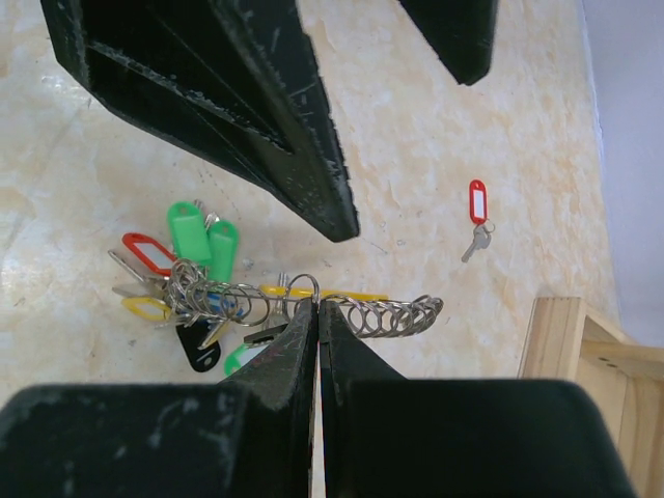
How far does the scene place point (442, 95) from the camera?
16.53 inches

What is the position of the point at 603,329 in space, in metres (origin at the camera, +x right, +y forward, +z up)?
(0.299, 0.443, -0.085)

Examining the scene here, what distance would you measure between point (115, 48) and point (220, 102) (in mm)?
24

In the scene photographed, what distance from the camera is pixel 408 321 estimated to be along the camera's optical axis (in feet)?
0.610

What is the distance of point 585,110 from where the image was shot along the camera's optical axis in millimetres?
577

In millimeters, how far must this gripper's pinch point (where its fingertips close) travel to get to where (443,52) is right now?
111

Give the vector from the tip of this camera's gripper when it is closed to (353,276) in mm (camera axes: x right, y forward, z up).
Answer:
(21, 189, 0)

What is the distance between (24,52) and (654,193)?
681mm

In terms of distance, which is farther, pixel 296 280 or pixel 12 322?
pixel 296 280

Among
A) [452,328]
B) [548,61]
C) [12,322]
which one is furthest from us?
[548,61]

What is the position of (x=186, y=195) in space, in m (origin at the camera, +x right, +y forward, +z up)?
(-0.099, 0.274, 0.038)

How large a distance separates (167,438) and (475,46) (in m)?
0.164

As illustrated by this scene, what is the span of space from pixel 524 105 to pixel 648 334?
1.165ft

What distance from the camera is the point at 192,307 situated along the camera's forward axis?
23.1 centimetres

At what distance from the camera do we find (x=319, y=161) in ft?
0.317

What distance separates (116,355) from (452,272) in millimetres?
297

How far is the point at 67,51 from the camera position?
9.3 cm

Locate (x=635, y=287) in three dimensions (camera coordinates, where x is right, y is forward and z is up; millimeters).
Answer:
(421, 557, -49)

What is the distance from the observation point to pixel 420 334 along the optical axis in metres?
0.371

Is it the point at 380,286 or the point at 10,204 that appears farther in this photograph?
the point at 380,286

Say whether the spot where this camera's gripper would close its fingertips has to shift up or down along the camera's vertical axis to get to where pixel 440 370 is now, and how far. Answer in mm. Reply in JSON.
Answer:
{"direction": "down", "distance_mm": 90}

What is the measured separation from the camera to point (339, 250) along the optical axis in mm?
334

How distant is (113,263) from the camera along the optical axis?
0.812 feet

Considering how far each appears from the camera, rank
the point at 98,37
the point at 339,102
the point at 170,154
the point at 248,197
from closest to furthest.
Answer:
the point at 98,37 < the point at 170,154 < the point at 248,197 < the point at 339,102

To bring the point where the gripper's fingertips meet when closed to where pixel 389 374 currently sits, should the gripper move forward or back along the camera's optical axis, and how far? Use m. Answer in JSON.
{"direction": "back", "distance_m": 0.067}

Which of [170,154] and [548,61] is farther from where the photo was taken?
[548,61]

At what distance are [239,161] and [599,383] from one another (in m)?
0.573
